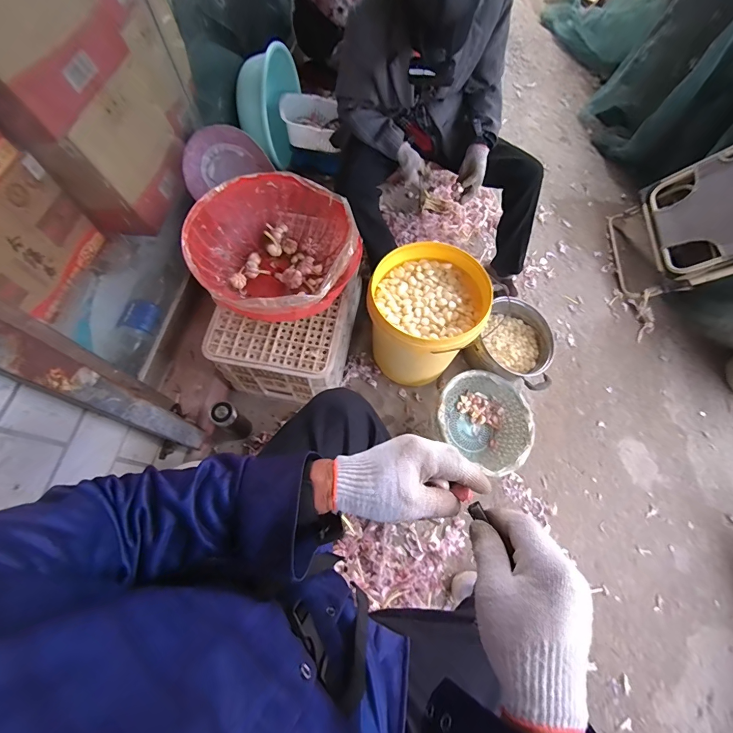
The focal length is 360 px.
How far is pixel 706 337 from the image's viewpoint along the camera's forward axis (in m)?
2.13

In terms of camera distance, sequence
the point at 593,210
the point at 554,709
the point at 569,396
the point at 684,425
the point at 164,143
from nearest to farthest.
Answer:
the point at 554,709
the point at 164,143
the point at 569,396
the point at 684,425
the point at 593,210

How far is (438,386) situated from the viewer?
135.8 cm

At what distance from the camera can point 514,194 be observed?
1.32 meters

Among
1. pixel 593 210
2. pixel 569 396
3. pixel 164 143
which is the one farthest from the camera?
pixel 593 210

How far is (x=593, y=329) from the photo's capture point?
175.9 cm

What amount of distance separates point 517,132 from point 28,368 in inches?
110.03

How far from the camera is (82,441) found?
0.72m

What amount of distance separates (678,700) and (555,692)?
5.302 ft

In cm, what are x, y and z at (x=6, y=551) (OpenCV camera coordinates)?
(-23.1, 11.8, 23.3)

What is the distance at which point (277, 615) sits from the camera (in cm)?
32.2

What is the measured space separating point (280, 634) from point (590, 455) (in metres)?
1.52

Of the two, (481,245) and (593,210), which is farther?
(593,210)

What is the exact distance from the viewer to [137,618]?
255mm

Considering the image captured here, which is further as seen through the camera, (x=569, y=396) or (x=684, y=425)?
(x=684, y=425)

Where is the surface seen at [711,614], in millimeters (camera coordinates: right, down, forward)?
(1311, 942, 1380)

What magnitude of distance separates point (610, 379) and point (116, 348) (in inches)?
78.91

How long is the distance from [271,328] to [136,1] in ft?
3.31

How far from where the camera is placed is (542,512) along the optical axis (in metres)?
1.31

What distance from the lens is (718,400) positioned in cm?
185.8

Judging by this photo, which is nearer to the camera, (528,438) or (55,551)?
(55,551)

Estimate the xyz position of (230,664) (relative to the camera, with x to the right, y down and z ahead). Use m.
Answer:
(-0.097, 0.212, 0.259)

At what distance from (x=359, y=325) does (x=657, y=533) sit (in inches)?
56.12
